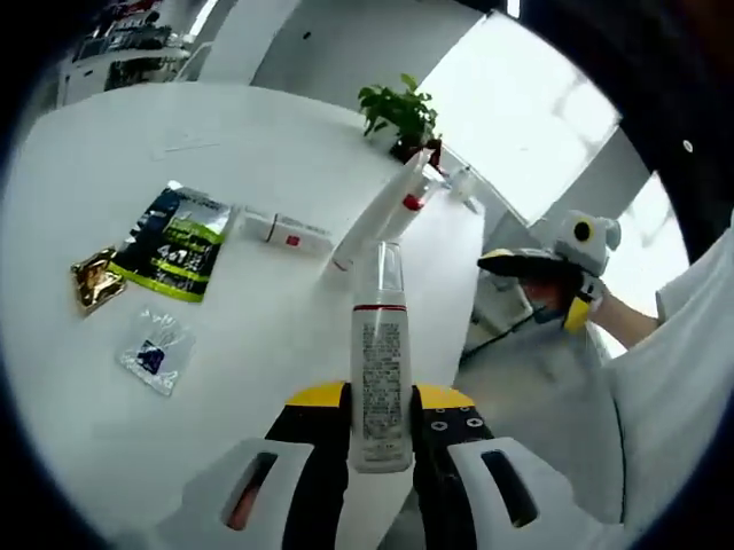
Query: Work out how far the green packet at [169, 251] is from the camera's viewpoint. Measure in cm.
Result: About 18.5 centimeters.
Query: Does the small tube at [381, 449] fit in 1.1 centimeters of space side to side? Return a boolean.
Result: False
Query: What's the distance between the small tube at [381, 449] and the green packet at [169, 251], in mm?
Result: About 255 millimeters.
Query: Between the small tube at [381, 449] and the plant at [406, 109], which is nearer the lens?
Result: The small tube.
